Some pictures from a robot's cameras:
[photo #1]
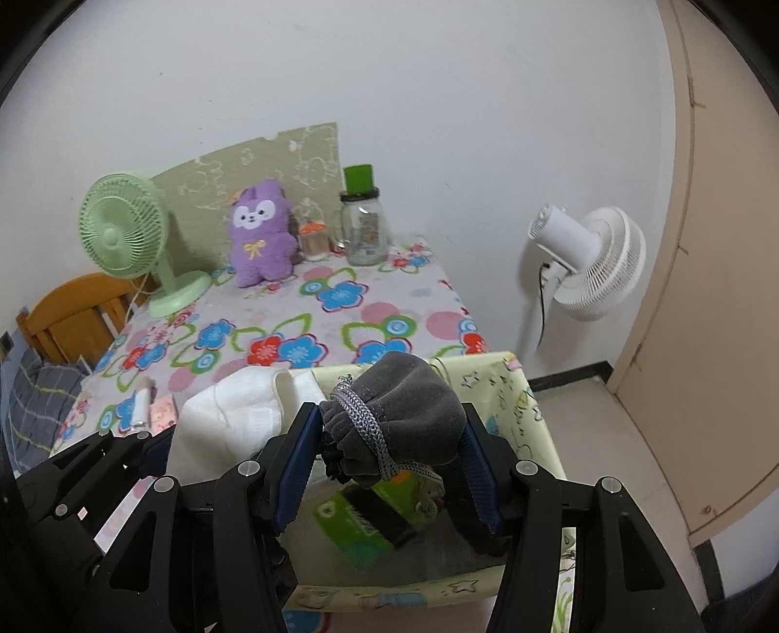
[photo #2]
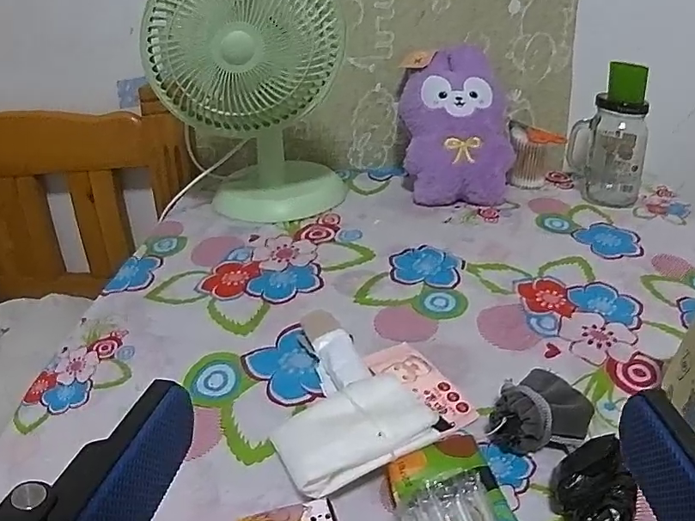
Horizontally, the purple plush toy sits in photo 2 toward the right.
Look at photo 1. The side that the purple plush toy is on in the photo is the left.
